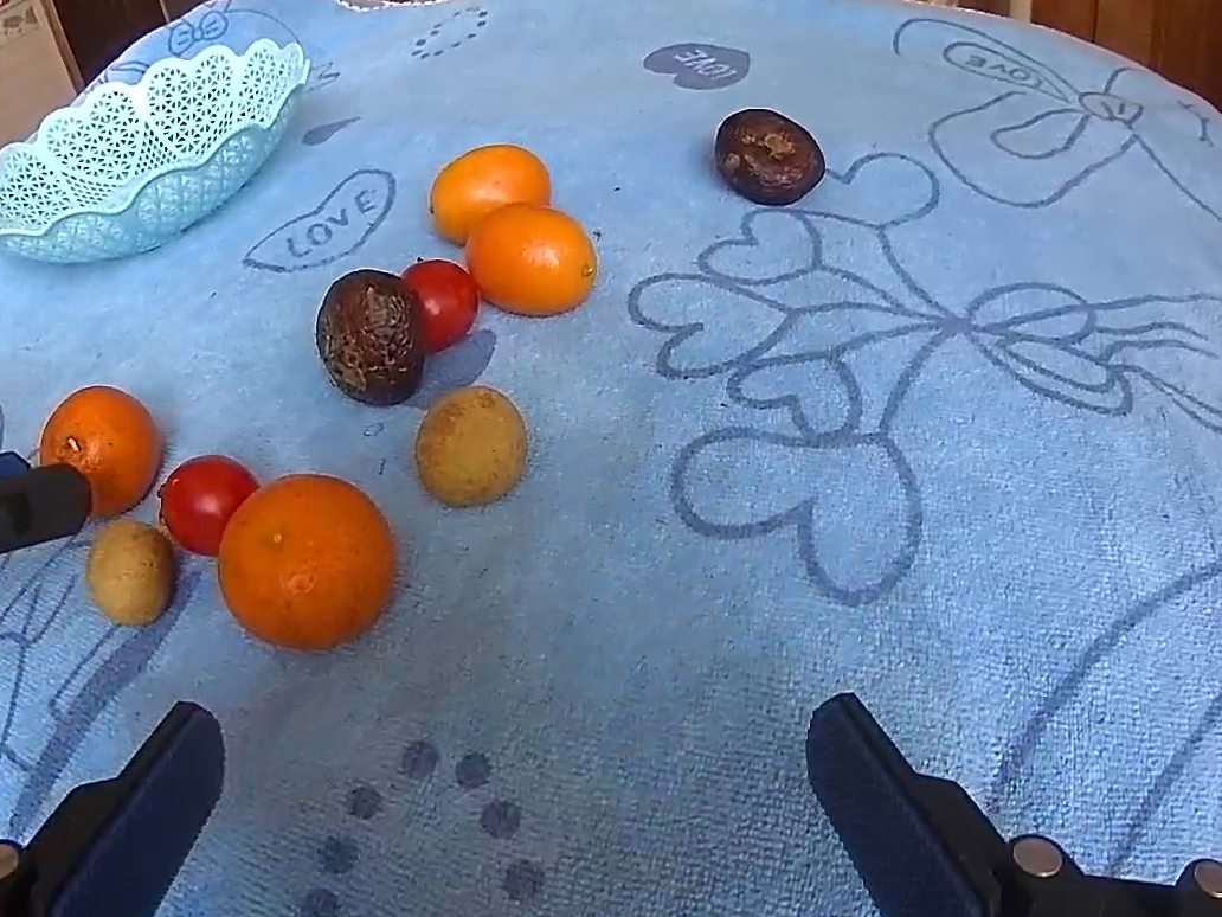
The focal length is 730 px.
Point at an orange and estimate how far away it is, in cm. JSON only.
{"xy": [307, 557], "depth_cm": 14.4}
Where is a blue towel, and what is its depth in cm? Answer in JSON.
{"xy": [1050, 440], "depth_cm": 15.7}
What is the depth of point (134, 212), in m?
0.27
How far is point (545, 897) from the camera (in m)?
0.12
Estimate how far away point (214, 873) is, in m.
0.12
